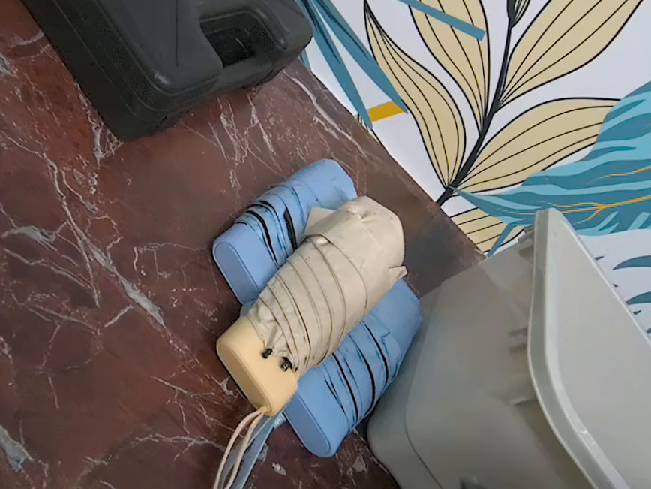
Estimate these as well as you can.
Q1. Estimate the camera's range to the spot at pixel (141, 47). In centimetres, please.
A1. Depth: 28.1 cm.

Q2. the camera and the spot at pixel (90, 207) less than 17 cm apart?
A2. No

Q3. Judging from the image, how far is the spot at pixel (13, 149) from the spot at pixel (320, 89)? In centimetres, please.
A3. Around 38.1 cm, point to point.

